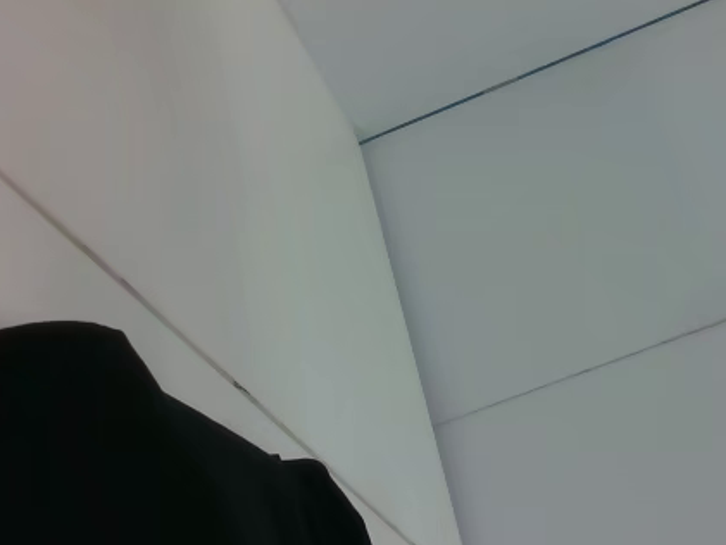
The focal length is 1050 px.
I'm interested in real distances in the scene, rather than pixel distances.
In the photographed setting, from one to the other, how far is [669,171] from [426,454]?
0.394m

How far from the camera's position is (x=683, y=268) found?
3.357ft

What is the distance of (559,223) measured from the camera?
1.104m

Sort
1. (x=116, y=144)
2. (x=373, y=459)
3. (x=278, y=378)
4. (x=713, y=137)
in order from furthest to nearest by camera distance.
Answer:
(x=713, y=137) > (x=373, y=459) > (x=278, y=378) > (x=116, y=144)

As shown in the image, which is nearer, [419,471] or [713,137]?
[419,471]

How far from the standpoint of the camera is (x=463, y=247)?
113.5cm

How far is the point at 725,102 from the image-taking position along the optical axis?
3.601 feet

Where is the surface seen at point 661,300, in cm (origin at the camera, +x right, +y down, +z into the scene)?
(29.2, 2.8, 101.6)

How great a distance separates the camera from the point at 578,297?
1052 mm

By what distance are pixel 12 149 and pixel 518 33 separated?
2.725 feet

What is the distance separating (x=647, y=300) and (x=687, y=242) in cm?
7.4

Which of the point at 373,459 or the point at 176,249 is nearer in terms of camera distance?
the point at 176,249

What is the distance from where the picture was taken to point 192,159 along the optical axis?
62.9 cm

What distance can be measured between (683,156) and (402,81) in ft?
1.050

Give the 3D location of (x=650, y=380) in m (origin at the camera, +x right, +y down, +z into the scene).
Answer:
(0.273, 0.102, 0.981)

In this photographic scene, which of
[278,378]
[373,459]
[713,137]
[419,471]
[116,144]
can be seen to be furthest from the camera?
[713,137]

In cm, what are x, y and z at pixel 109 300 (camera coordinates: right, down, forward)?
(-10.6, 1.2, 45.0)

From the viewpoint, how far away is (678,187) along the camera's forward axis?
1070 mm

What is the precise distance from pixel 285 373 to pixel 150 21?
0.744 ft

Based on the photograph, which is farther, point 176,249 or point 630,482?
point 630,482

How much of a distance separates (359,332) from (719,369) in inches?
13.58

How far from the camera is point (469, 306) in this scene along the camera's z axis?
1.097 meters

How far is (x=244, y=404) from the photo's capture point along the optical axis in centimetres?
55.8
